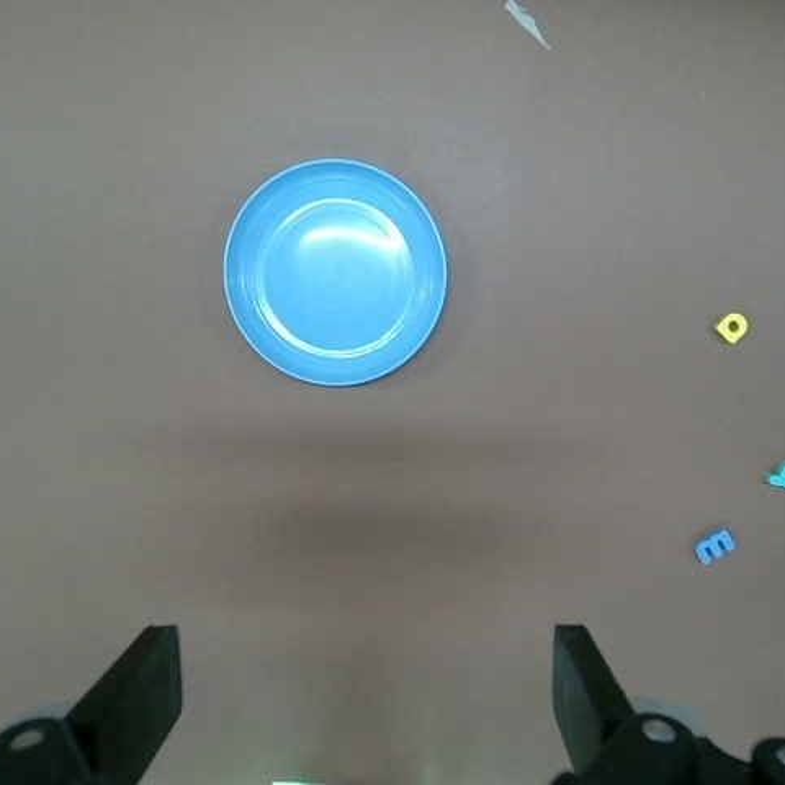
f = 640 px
Is the breadth of the blue plate at <336, 262> smaller than 30 cm? Return a boolean.
True
